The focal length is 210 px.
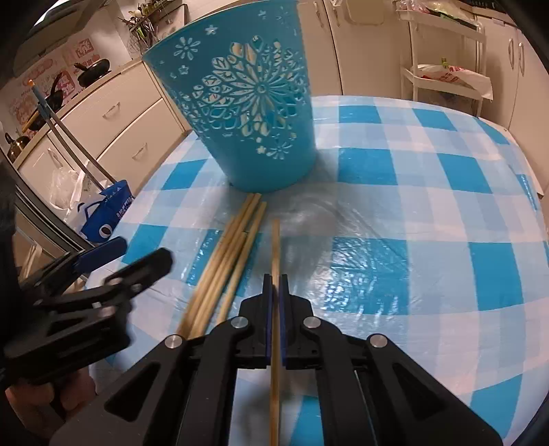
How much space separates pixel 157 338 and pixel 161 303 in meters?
0.032

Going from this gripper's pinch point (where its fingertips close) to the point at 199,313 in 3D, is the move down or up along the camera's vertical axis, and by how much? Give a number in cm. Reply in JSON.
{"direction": "down", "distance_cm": 2.5}

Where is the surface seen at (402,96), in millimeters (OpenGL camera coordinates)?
(597, 630, -718)

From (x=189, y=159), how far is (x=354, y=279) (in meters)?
0.272

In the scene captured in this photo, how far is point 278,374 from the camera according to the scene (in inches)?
4.01

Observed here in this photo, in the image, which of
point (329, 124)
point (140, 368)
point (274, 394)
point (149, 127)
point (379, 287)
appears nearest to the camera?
point (140, 368)

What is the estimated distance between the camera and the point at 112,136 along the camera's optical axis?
0.821m

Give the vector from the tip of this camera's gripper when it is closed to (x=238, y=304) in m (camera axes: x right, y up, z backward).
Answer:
(-0.028, -0.017, -0.013)

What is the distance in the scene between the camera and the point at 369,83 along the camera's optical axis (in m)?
0.766

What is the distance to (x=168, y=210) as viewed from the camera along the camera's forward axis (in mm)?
225

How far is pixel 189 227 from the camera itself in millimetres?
199

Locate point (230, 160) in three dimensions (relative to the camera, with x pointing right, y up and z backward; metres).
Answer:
(-0.038, 0.058, -0.167)

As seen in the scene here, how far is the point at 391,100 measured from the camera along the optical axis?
24.8 cm

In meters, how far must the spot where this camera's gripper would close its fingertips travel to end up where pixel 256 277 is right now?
0.027

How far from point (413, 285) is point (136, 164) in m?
1.361

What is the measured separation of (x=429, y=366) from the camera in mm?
80

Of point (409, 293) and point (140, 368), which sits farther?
point (409, 293)

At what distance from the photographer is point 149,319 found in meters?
0.148

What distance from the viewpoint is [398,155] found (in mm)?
182

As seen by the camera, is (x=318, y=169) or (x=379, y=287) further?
(x=318, y=169)

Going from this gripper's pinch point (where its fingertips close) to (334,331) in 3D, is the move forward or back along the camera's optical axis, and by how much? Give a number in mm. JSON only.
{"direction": "back", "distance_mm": 57}

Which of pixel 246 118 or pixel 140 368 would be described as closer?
pixel 140 368

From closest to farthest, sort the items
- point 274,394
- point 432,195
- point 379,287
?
point 274,394, point 379,287, point 432,195

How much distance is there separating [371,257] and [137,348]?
20.5 centimetres

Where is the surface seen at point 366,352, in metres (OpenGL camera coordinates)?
(0.033, -0.045, -0.063)

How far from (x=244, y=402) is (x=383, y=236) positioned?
14.9 centimetres

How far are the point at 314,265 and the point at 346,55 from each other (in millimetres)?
1027
